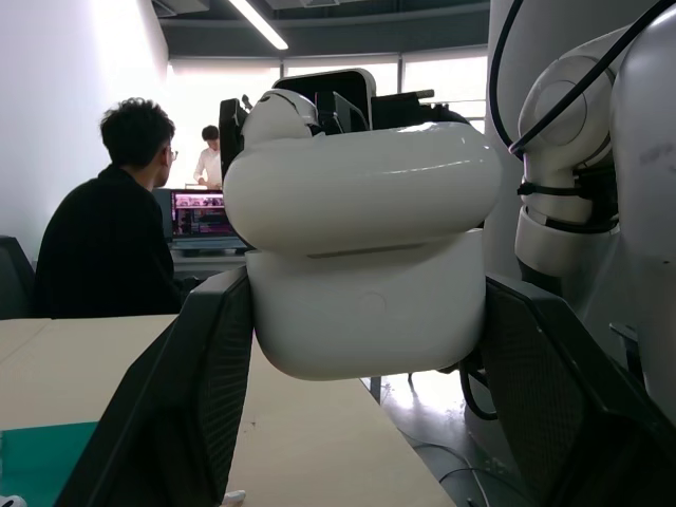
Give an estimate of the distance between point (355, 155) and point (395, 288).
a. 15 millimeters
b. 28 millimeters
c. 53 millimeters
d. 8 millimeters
b.
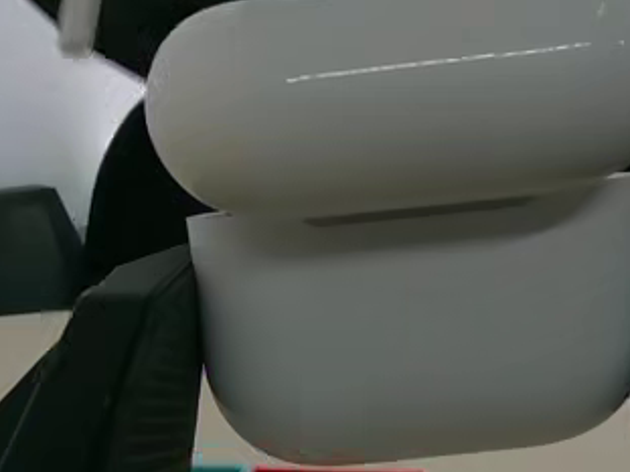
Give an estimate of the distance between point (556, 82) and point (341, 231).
27 millimeters
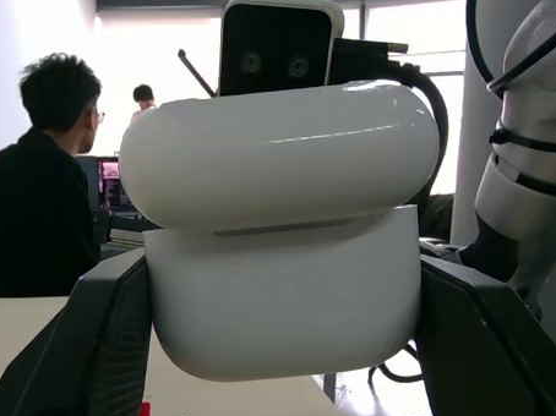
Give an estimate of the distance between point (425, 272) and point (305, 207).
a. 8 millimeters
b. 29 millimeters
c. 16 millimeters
b.
